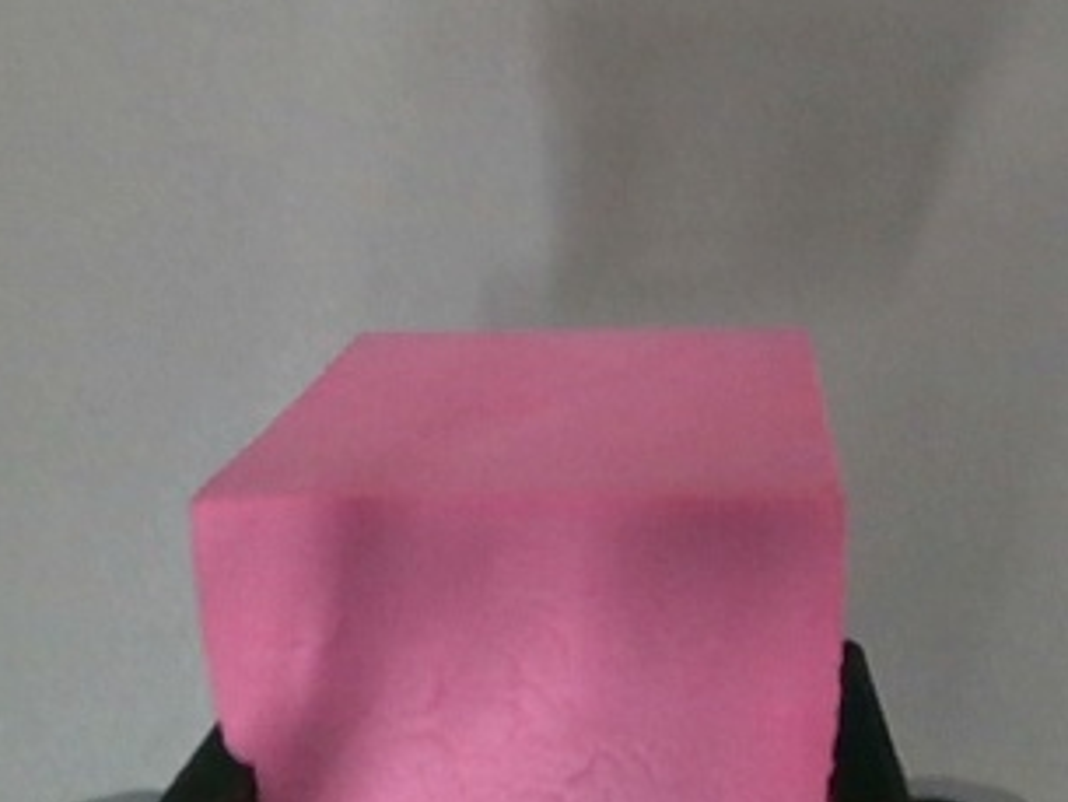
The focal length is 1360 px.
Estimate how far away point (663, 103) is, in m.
0.234
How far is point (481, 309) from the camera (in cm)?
24.5
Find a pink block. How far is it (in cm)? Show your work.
Location: (519, 576)
Edges: (215, 689), (835, 689)
Span in the image = 835 - 215 = 620 px
True span ≈ 5.6 cm
Depth = focal length · true span / span in the image = 1360 · 5.6 / 620 = 12.3 cm
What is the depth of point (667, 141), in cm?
23.6
